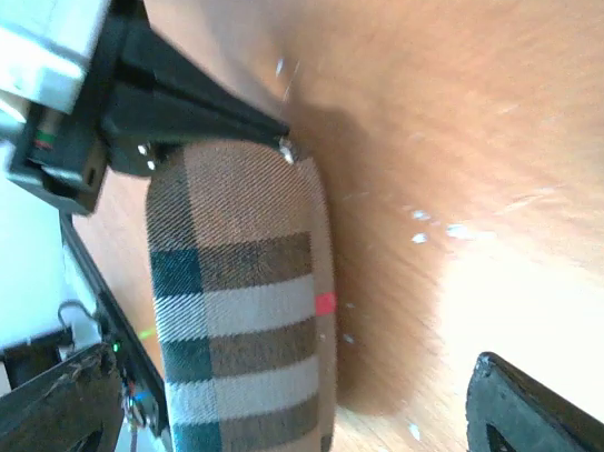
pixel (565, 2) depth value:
115 mm
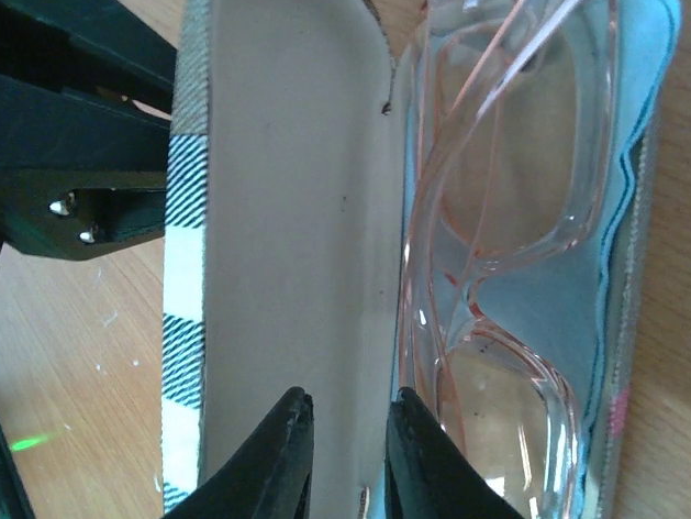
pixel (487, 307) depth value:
116 mm
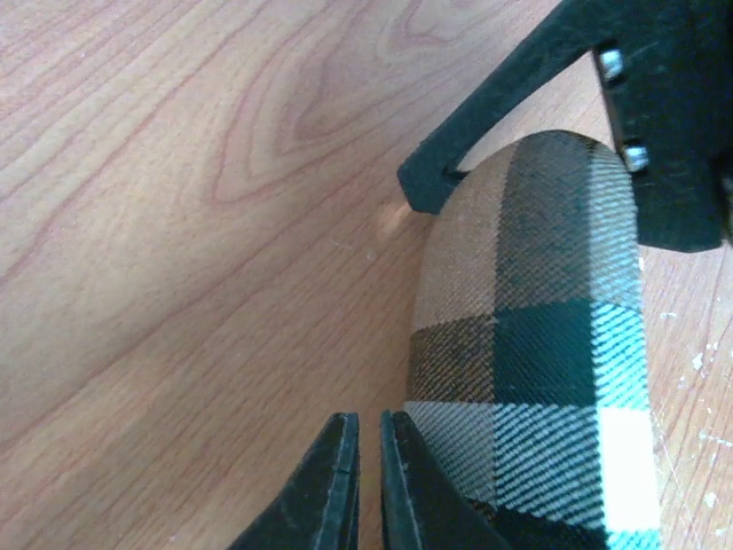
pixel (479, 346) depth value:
87 mm
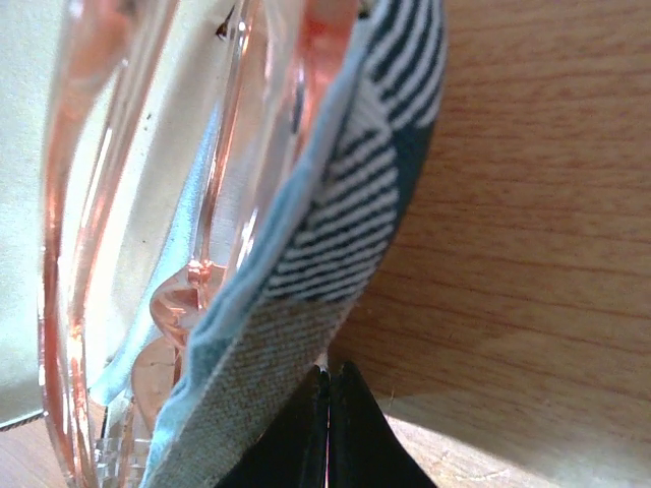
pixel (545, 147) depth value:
60 mm
